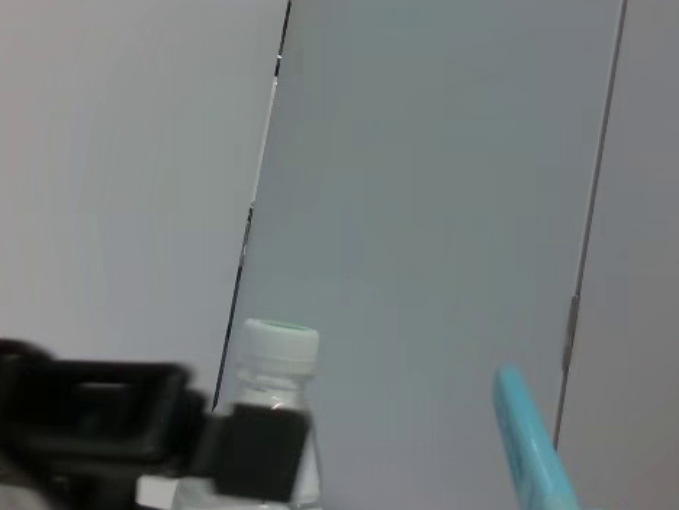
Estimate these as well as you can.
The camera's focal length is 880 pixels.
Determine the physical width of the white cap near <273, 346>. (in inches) Roughly 0.8 inches
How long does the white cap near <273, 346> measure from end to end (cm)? Roughly 3.0 centimetres
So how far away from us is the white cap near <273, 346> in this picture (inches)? Roughly 13.5 inches
